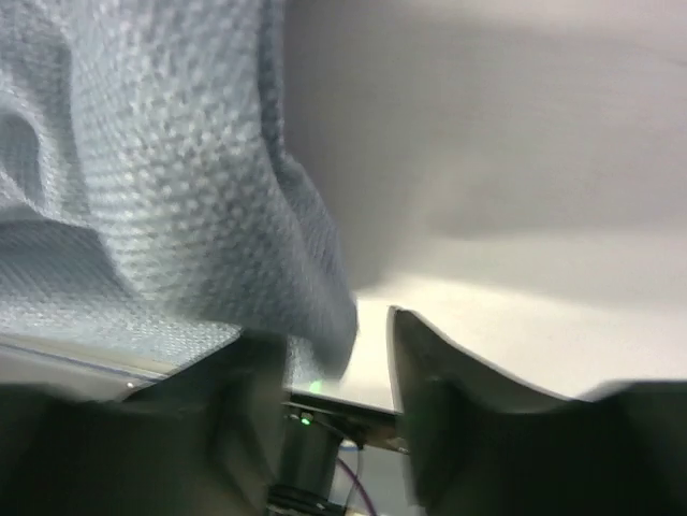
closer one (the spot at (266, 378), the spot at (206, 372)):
The spot at (206, 372).
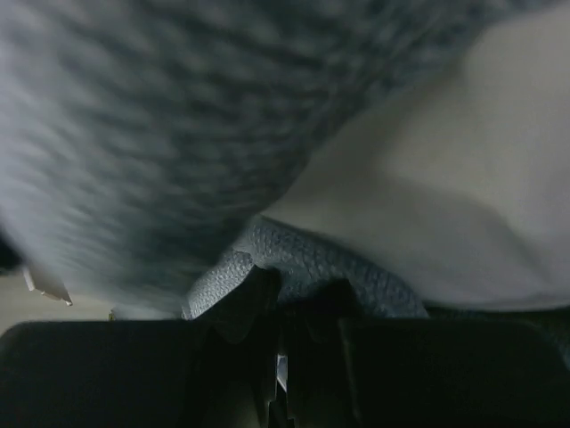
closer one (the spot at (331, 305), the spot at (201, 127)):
The spot at (201, 127).
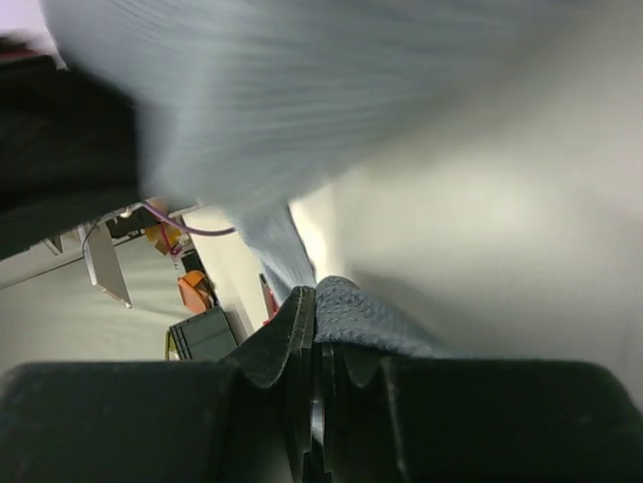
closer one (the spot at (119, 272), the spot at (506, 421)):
The spot at (506, 421).
